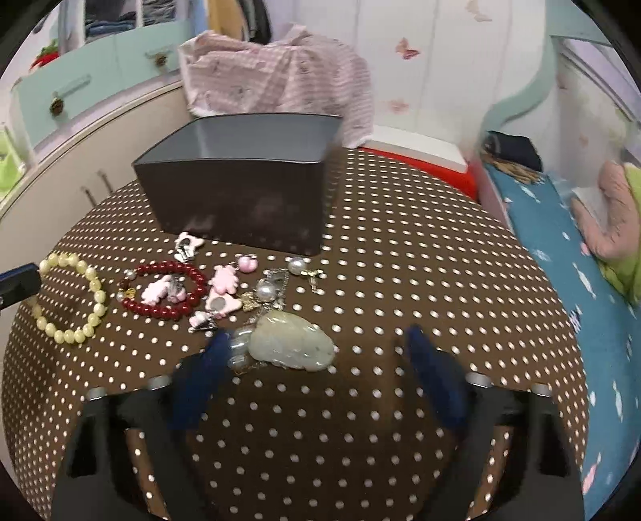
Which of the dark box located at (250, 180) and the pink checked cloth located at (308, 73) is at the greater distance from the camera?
the pink checked cloth

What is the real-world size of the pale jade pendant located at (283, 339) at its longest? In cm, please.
approx. 4.2 cm

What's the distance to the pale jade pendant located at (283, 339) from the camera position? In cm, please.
approx. 12.1 cm

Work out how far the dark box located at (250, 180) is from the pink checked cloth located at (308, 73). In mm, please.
approx. 713 mm

